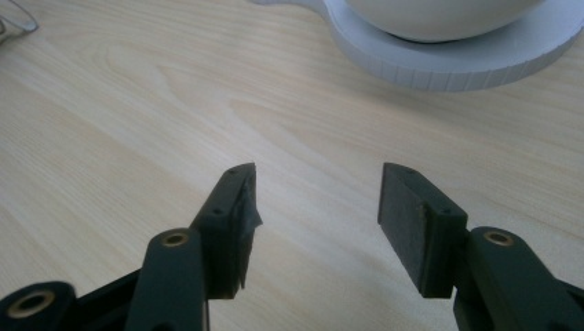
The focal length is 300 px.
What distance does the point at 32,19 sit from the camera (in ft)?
1.05

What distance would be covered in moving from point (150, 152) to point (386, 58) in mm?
168

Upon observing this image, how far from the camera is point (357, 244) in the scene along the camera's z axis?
15.3cm

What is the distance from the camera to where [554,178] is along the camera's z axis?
0.495 feet

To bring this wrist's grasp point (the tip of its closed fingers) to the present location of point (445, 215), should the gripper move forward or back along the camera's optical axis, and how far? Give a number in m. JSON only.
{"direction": "back", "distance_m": 0.042}

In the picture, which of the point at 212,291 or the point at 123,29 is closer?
the point at 212,291

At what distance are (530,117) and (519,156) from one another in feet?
0.09

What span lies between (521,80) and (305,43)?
14.4 cm

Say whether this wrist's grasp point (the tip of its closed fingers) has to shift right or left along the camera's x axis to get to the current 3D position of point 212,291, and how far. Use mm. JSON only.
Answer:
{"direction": "left", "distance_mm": 28}

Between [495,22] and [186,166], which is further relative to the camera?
[186,166]

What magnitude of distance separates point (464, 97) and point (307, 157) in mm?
103

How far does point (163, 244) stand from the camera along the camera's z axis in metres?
0.06

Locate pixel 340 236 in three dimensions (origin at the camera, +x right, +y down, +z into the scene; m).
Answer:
(0.026, 0.037, 0.156)

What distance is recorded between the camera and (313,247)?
0.16 metres

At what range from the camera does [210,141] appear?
0.657 feet

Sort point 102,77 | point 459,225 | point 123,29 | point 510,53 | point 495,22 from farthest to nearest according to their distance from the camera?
point 123,29
point 102,77
point 510,53
point 495,22
point 459,225

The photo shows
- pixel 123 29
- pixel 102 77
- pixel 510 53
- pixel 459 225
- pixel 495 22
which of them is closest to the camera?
pixel 459 225

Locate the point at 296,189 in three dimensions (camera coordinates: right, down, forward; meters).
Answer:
(0.003, 0.014, 0.173)

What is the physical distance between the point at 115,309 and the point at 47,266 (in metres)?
0.16

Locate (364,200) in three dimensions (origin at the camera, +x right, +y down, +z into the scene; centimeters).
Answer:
(4.0, 1.9, 16.3)

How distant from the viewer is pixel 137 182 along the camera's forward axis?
0.20 metres

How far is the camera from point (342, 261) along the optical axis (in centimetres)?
15.0

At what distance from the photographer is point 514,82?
18.0 centimetres

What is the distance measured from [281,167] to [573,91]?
0.570ft

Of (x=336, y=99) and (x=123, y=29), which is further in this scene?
(x=123, y=29)

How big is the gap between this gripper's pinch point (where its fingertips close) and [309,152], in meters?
0.07

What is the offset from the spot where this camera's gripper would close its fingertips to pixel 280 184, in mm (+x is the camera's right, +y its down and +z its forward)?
(-15, 4, 64)
